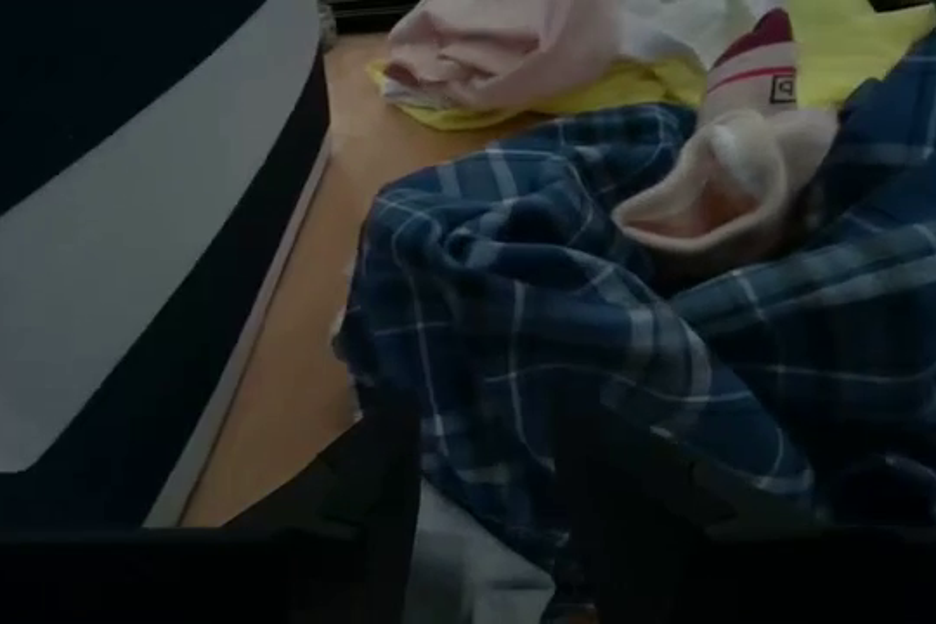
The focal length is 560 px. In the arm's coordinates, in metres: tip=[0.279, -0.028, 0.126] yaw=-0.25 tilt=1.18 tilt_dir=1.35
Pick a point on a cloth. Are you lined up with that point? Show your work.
Cloth: at (824, 345)
Where the gripper would land if lowered vertically: (494, 608)
Gap right in the picture ~ 0.088 m
Gap up in the picture ~ 0.034 m
Picture right, in the arm's axes = (cos(yaw), sin(yaw)) = (cos(-0.25), sin(-0.25)) = (0.969, -0.247)
Picture up, in the arm's axes = (-sin(yaw), cos(yaw)) = (0.247, 0.969)
Move = gap right * picture right + gap up * picture up = 0.088 * (0.969, -0.247) + 0.034 * (0.247, 0.969) = (0.094, 0.011) m
Target = tip + move = (0.279, -0.028) + (0.094, 0.011) = (0.373, -0.017) m
Distance to move = sqrt(0.094**2 + 0.011**2) = 0.095 m
Lined up (within 0.02 m)? 0.095 >= 0.02, so no
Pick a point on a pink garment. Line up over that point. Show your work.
Pink garment: at (489, 52)
Where the gripper would land if lowered vertically: (494, 608)
Gap right in the picture ~ 0.022 m
Gap up in the picture ~ 0.358 m
Picture right, in the arm's axes = (cos(yaw), sin(yaw)) = (cos(-0.25), sin(-0.25)) = (0.969, -0.247)
Picture up, in the arm's axes = (-sin(yaw), cos(yaw)) = (0.247, 0.969)
Move = gap right * picture right + gap up * picture up = 0.022 * (0.969, -0.247) + 0.358 * (0.247, 0.969) = (0.110, 0.341) m
Target = tip + move = (0.279, -0.028) + (0.110, 0.341) = (0.389, 0.313) m
Distance to move = sqrt(0.110**2 + 0.341**2) = 0.358 m
Lined up to begin with (within 0.02 m)? 0.358 >= 0.02, so no
